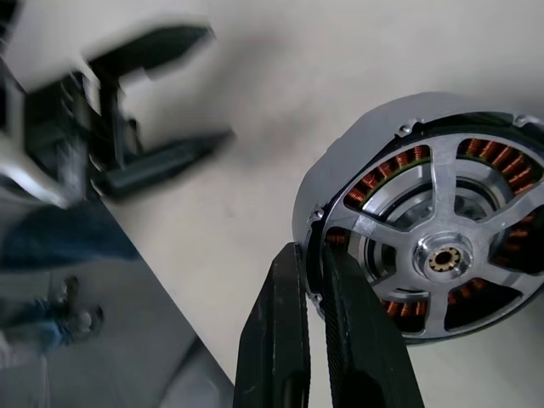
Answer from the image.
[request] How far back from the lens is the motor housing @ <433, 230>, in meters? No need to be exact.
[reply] Approx. 0.09 meters
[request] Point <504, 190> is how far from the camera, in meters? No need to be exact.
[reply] Approx. 0.09 meters
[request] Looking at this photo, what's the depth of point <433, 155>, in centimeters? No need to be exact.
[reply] Approx. 8 centimeters
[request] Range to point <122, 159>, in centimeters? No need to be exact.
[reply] Approx. 18 centimeters
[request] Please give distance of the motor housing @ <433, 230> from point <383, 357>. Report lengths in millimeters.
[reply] Approx. 42 millimeters
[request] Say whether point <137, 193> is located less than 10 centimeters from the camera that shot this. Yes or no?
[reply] No
